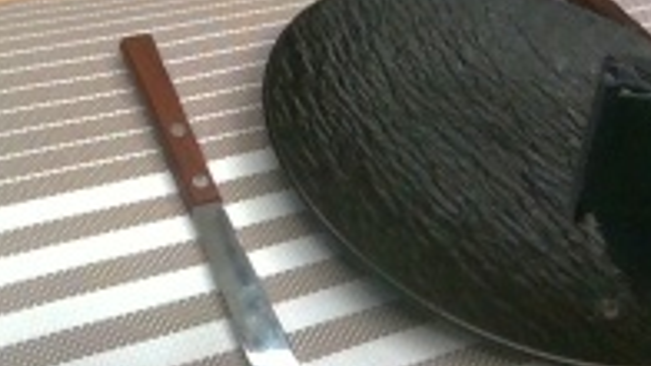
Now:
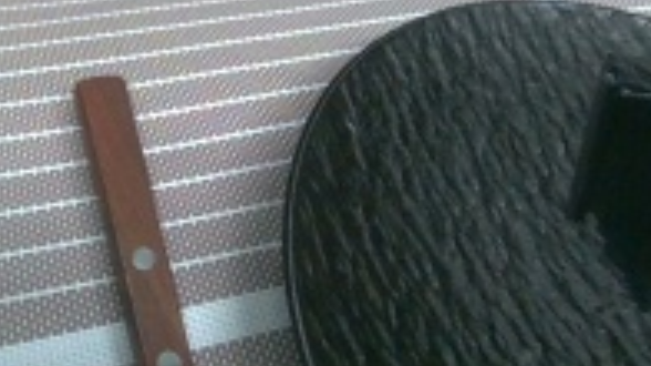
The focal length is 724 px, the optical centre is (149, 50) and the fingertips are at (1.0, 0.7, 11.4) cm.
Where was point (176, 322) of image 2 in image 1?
[203, 160]
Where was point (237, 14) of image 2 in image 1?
[224, 3]
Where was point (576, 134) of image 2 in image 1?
[451, 54]
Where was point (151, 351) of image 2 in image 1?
[187, 175]
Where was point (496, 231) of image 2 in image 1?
[400, 108]
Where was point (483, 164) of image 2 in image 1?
[390, 72]
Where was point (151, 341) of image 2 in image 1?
[186, 170]
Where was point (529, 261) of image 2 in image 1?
[422, 123]
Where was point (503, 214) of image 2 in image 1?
[404, 99]
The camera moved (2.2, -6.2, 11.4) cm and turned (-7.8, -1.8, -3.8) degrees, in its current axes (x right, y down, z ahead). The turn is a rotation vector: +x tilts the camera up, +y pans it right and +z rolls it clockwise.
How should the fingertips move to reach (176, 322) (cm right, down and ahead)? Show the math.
Match in image 1: (203, 160)
Lens distortion: small
Corrected for the turn = (203, 160) rotated by (7.8, 1.8, 3.8) degrees = (221, 65)
Shift in y = 65 − 322 = -257 px
Pixels from centre = 65 − 50 = 15 px
Depth = (focal length × move down − pixels from centre × move ahead) ÷ shift = (724 × (-6.2) − 15 × 11.4) ÷ (-257) = (-4488.8 − 171) ÷ (-257) = -4659.8 ÷ (-257) = 18.1 cm
Right of the camera = (x − centre x) × depth ÷ focal length = (176 − 149) × 18.1 ÷ 724 = 0.7 cm
Down from the camera = (y − centre y) × depth ÷ focal length = (322 − 50) × 18.1 ÷ 724 = 6.8 cm
From the fingertips = (right, down, depth) − fingertips = (0.7, 6.8, 18.1) − (1.0, 0.7, 11.4) = (-0.3, 6.1, 6.7) cm
Is that point where the fingertips would close? no
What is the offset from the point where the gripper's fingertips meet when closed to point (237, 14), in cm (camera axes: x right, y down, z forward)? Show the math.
Match in image 1: (224, 3)
Lens distortion: small
Corrected for the turn = (224, 3) rotated by (7.8, 1.8, 3.8) degrees = (255, -92)
Shift in y = -92 − 14 = -106 px
Pixels from centre = -92 − 50 = -142 px
Depth = (focal length × move down − pixels from centre × move ahead) ÷ shift = (724 × (-6.2) − (-142) × 11.4) ÷ (-106) = (-4488.8 − (-1618.8)) ÷ (-106) = -2870 ÷ (-106) = 27.1 cm
Right of the camera = (x − centre x) × depth ÷ focal length = (237 − 149) × 27.1 ÷ 724 = 3.3 cm
Down from the camera = (y − centre y) × depth ÷ focal length = (14 − 50) × 27.1 ÷ 724 = -1.3 cm
From the fingertips = (right, down, depth) − fingertips = (3.3, -1.3, 27.1) − (1.0, 0.7, 11.4) = (2.3, -2.0, 15.7) cm
Is that point where the fingertips would close? no
